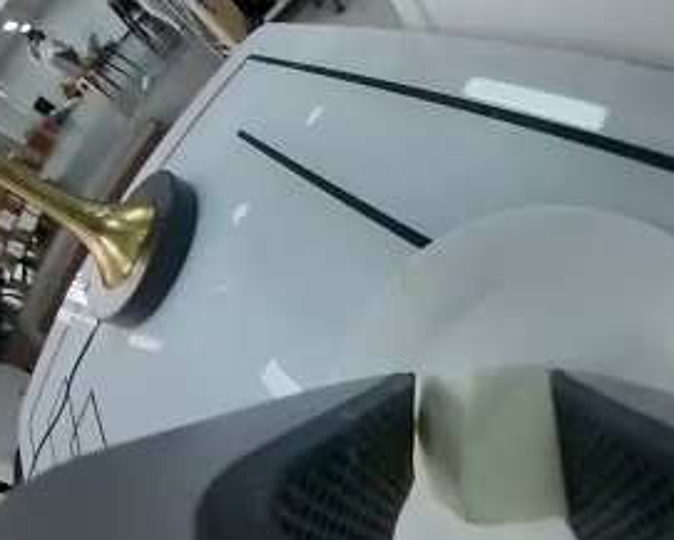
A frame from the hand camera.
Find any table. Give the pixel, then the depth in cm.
x=665, y=177, 10.5 cm

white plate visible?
Yes.

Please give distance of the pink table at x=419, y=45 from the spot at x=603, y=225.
I can't answer that: there isn't a pink table in the photo.

